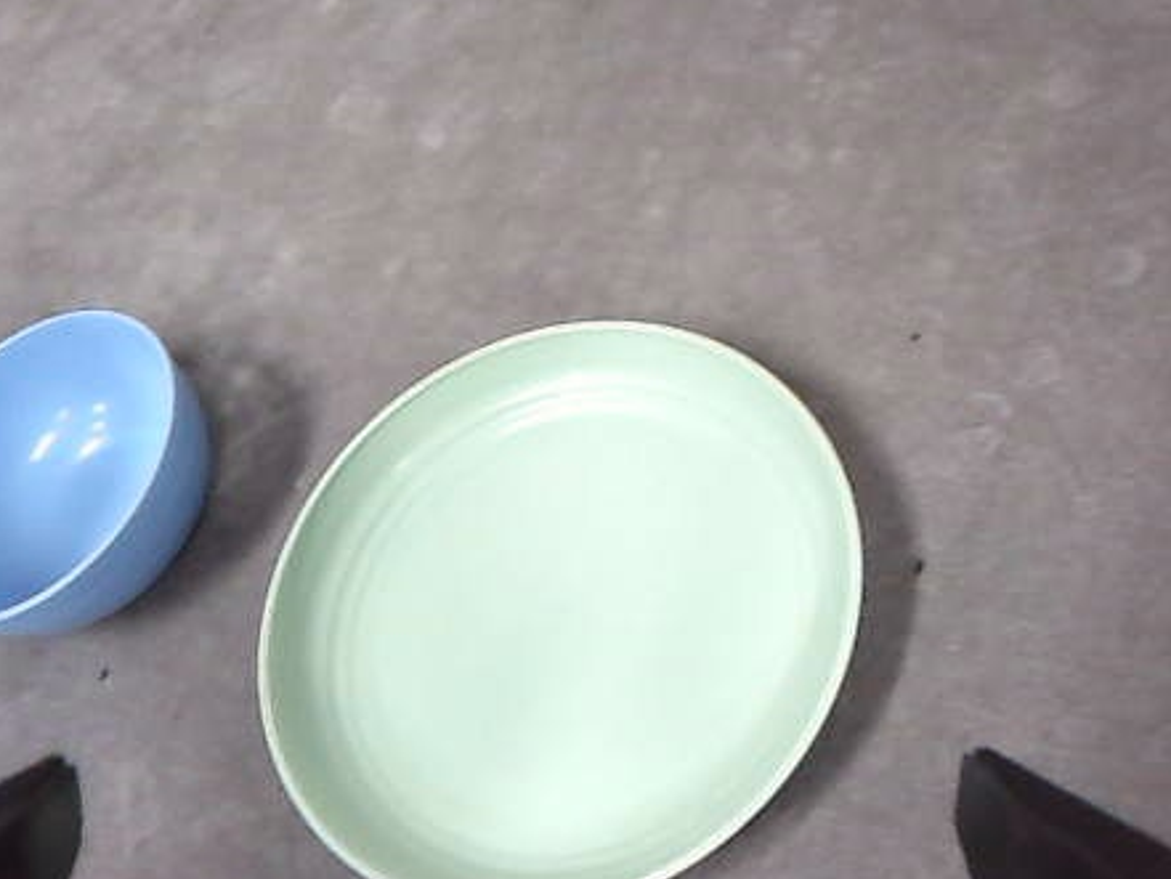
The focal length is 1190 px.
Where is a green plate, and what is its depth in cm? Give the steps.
Pixel: (558, 628)
Edge pixels: (331, 849), (787, 392)
Size in pixels = sqrt((787 - 331)^2 + (849 - 392)^2) = 646 px
Real size ≈ 19.6 cm
Depth = focal length * real size / size in pixels = 1190 * 19.6 / 646 = 36.1 cm
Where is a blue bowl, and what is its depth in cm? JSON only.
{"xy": [51, 481], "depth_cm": 51.6}
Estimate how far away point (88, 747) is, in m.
0.45
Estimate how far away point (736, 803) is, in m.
0.32
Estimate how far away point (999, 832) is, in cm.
11.2
